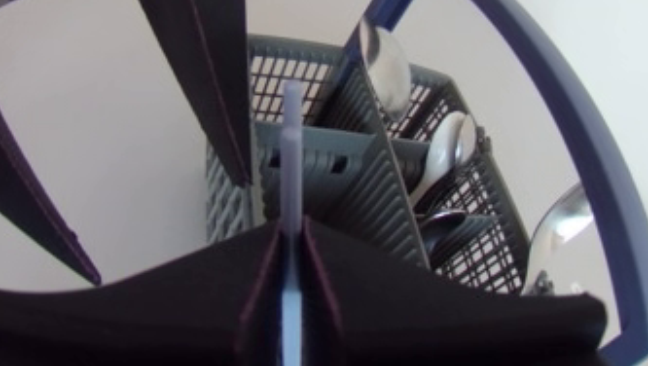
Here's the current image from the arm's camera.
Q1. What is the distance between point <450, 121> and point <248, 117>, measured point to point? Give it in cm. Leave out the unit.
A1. 16.1

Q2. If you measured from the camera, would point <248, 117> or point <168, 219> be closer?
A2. point <248, 117>

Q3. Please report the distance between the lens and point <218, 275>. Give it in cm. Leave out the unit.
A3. 6.5

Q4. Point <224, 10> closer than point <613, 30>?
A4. yes

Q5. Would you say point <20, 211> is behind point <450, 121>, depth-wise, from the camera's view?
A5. no

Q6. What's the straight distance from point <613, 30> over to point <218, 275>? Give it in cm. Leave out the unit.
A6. 71.2

